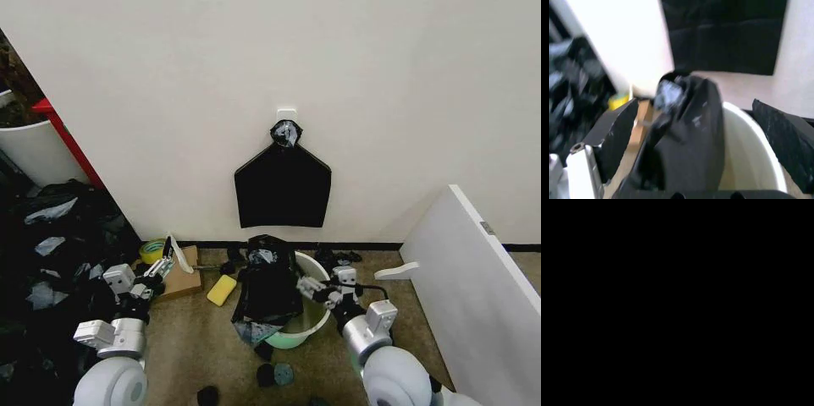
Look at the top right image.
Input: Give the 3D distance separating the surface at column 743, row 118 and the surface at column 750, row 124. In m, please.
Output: Best guess: 0.015 m.
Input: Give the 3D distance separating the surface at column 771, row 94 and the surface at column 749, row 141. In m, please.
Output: Best guess: 0.252 m.
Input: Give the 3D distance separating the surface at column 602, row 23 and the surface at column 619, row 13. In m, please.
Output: Best guess: 0.118 m.
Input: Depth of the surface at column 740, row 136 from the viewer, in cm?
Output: Around 29.5 cm.
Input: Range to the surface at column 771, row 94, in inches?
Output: 17.8 in, roughly.
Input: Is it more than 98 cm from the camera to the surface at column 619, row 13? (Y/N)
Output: N.
